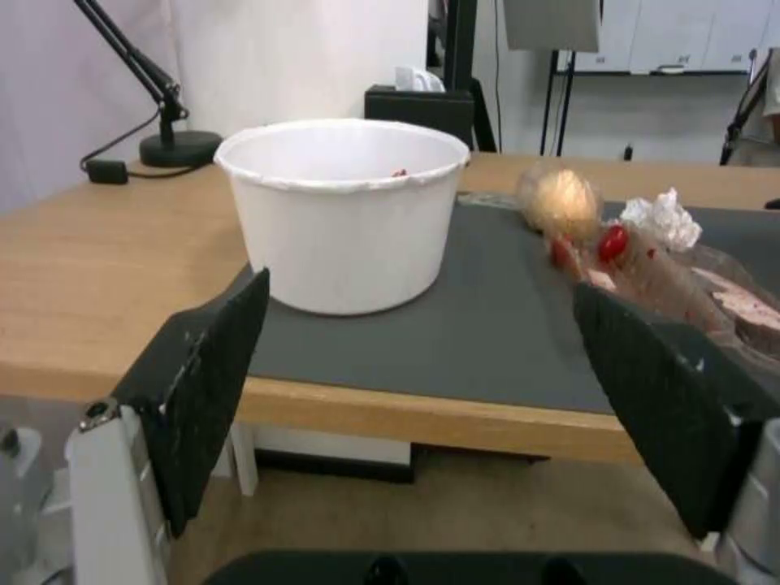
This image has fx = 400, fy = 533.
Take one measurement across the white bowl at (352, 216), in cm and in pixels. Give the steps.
Actual size: about 18.6 cm
Edges: (239, 216), (449, 216)
Apparent size = 449 - 239 = 210 px
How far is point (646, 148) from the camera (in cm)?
289.1
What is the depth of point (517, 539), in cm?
111.1
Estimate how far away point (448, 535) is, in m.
1.12
